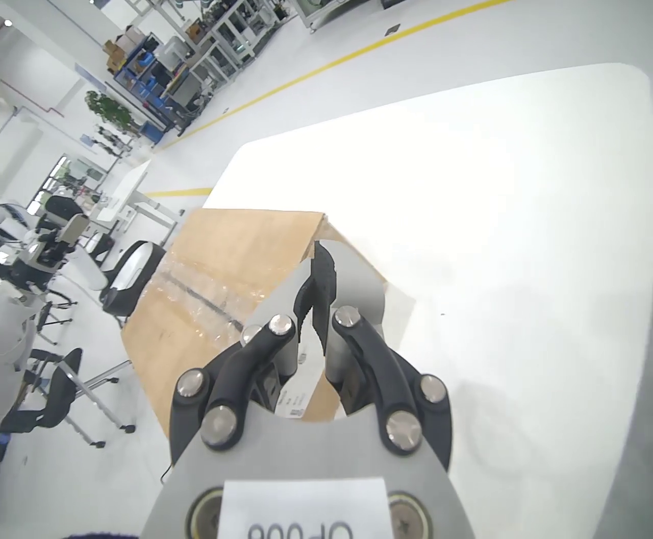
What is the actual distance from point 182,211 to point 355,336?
319.5 cm

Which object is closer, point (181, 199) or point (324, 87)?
point (324, 87)

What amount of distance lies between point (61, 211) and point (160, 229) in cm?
289.6

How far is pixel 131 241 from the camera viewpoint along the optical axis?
135.31 inches

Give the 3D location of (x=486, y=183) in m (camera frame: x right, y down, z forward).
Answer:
(0.225, -0.101, 0.307)

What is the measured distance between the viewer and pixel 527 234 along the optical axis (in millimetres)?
255

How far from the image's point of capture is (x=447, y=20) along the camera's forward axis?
1516 mm

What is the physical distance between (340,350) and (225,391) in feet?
0.127

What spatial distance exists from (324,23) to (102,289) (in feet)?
12.727

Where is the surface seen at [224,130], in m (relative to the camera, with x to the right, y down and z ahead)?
(-1.252, -1.779, 3.302)

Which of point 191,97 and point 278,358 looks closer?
point 278,358

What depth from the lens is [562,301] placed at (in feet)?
0.700

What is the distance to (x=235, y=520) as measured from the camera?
42 millimetres

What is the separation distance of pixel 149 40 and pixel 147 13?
509mm

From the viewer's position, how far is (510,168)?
295 mm

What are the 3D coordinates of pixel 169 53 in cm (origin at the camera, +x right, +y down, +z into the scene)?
(-288.3, -411.7, 456.4)

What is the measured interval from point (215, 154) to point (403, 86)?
7.906 feet

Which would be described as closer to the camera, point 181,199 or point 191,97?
point 181,199

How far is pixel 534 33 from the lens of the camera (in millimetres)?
1066

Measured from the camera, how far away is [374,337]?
0.080 metres

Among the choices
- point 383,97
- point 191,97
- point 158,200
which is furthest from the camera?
point 191,97

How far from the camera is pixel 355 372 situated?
8.1 cm

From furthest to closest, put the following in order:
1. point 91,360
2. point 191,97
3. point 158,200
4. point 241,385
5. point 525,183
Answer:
1. point 191,97
2. point 158,200
3. point 91,360
4. point 525,183
5. point 241,385
